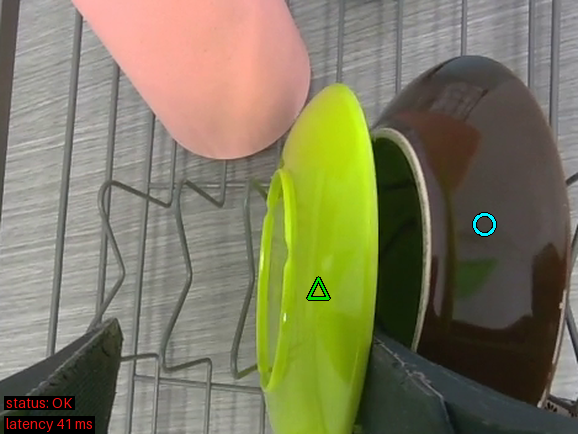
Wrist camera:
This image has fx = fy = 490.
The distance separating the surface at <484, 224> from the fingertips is 2.9 inches.
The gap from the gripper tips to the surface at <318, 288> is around 1.3 inches.
